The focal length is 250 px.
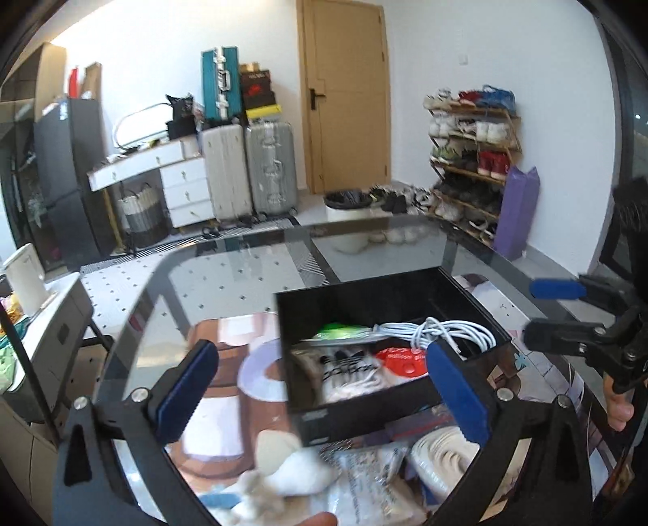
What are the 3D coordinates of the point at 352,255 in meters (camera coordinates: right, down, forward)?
(0.055, -0.025, 0.458)

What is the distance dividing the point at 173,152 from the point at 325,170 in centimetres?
141.4

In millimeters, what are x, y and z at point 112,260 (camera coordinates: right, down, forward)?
(-1678, -67, 1461)

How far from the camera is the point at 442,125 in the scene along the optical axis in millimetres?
1322

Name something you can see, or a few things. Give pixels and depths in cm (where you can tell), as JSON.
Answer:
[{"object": "green packet", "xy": [344, 330], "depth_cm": 22.8}, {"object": "coiled white cable", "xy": [454, 330]}, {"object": "glass table", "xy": [243, 283]}, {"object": "white plush toy", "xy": [292, 465], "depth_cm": 12.9}, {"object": "black box", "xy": [389, 300], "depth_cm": 24.9}]

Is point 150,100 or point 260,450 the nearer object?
point 260,450

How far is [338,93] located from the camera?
191.8cm

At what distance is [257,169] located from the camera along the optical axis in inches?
64.40

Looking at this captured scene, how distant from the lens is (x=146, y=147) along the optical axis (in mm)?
1305

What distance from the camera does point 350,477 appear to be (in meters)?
0.131

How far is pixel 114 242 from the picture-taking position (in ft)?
5.219

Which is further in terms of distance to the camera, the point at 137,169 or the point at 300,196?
the point at 300,196

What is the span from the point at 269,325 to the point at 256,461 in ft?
0.535

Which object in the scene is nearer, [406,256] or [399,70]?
[406,256]

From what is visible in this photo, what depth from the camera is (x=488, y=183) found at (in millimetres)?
1349

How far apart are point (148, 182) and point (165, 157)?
0.487 metres

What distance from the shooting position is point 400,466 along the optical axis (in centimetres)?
14.0

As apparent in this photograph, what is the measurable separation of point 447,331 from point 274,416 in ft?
0.552
